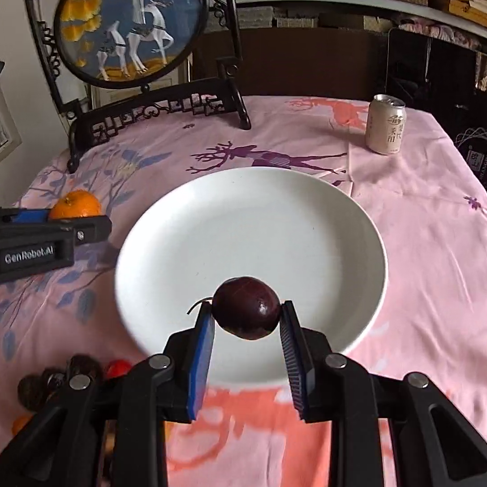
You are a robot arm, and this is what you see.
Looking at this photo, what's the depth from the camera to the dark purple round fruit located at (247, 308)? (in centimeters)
11.0 cm.
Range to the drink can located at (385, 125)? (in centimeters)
36.5 cm.
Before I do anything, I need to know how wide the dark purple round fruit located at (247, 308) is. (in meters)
0.029 m.
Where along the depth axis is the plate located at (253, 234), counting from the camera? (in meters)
0.298 m.
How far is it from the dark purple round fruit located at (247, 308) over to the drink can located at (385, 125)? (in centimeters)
39.2 cm.
